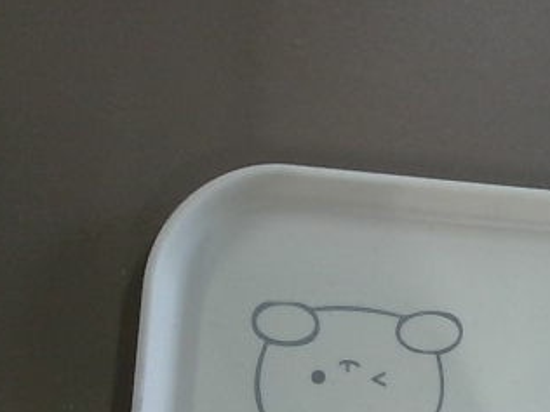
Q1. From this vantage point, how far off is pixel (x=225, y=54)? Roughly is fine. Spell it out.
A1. twenty-three centimetres

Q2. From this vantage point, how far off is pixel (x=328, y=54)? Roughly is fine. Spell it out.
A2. twenty-four centimetres

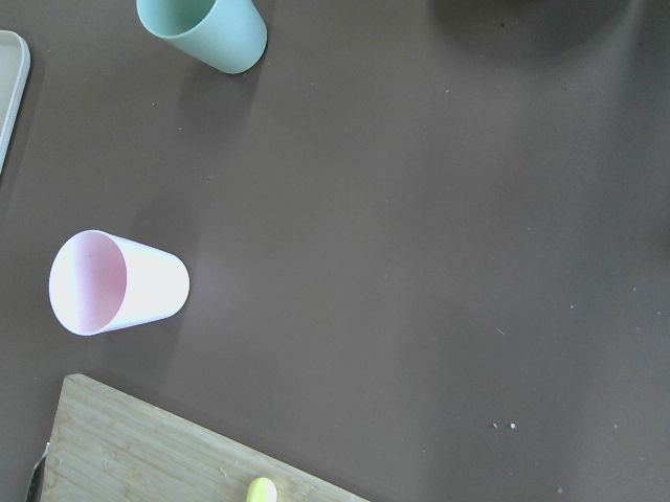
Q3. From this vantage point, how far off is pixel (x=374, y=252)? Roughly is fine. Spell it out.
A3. thirty-six centimetres

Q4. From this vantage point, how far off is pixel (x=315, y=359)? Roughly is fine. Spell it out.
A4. thirty-seven centimetres

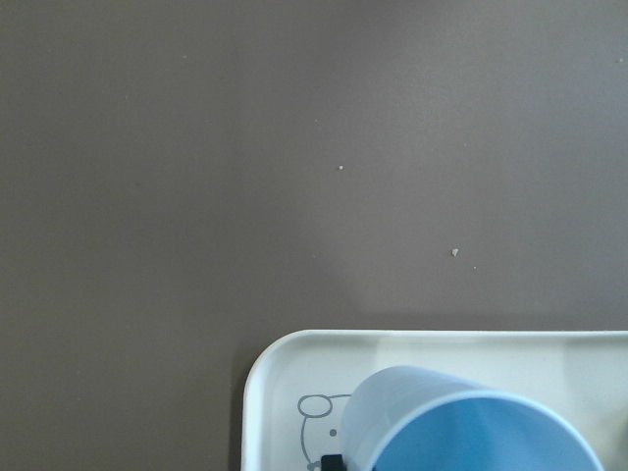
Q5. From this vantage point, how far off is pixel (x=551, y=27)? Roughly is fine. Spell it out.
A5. twenty-nine centimetres

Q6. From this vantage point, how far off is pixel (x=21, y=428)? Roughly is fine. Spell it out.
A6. twenty-two centimetres

